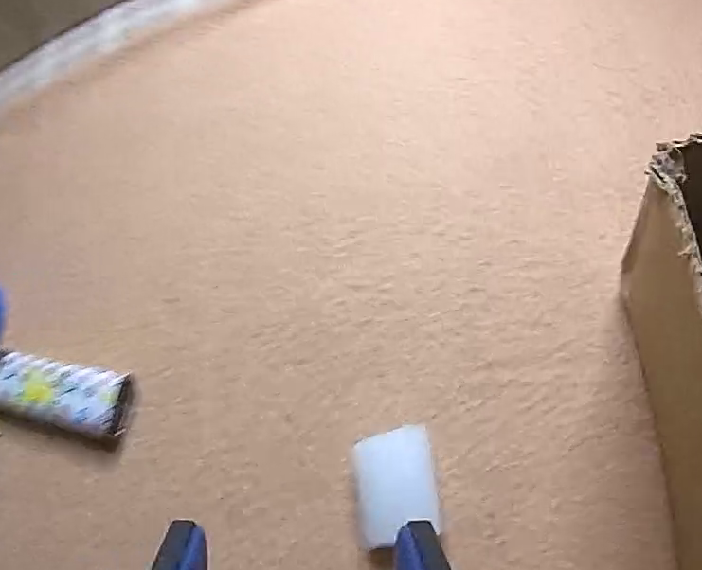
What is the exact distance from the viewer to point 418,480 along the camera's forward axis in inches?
5.70

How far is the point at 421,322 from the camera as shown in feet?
0.573

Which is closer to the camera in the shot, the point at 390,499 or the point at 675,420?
the point at 675,420

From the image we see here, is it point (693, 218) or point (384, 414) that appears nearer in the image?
point (693, 218)

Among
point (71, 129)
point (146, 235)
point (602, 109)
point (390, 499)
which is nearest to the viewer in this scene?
point (390, 499)

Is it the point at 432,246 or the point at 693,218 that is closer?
the point at 693,218

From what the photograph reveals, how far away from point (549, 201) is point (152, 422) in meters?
0.150

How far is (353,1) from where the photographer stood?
0.798 ft

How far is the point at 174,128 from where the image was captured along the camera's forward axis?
0.784 feet

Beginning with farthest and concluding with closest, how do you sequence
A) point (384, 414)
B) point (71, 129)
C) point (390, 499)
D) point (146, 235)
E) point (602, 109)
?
point (71, 129) > point (146, 235) > point (602, 109) > point (384, 414) > point (390, 499)

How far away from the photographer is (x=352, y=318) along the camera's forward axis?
181 mm

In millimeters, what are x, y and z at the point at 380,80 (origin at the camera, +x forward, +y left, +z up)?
(219, -12, 80)

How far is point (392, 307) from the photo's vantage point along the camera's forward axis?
179 mm

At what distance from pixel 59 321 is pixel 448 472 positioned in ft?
0.529

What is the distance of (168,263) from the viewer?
8.25 inches

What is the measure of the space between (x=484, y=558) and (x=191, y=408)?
0.103 meters

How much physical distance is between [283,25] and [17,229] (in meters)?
0.156

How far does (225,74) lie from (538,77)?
13.1 centimetres

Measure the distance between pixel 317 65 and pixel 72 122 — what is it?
0.130 meters

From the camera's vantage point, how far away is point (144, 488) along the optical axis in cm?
17.6

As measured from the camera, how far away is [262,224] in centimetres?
20.4

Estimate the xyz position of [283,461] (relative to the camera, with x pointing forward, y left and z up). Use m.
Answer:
(0.168, 0.020, -0.052)

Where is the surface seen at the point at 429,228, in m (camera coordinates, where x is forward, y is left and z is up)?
(0.187, -0.025, 0.018)
